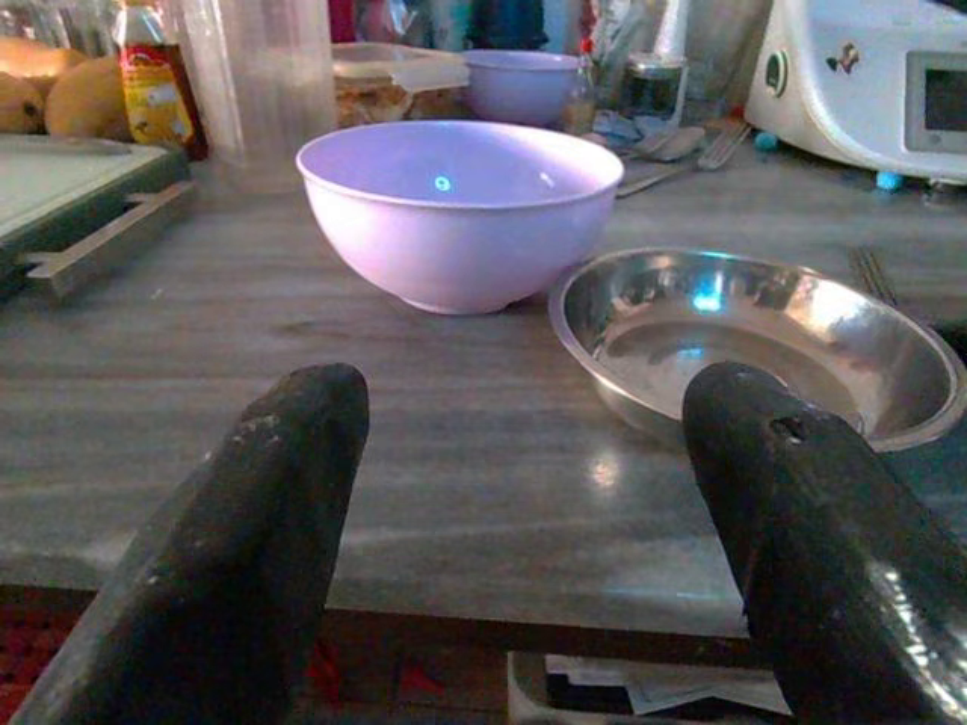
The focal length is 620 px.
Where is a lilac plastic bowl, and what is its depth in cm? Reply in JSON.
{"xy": [461, 218], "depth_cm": 21.5}
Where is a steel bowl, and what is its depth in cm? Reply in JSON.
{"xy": [645, 317], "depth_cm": 25.5}
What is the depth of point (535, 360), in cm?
23.8
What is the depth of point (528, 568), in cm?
16.1
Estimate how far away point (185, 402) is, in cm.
21.2
